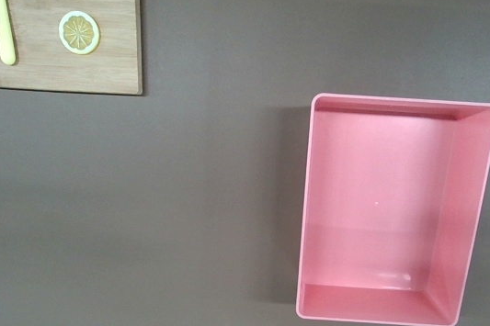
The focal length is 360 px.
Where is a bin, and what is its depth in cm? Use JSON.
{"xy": [379, 303], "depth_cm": 57.1}
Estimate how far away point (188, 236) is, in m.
0.610
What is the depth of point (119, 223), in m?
0.609
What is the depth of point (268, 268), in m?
0.620
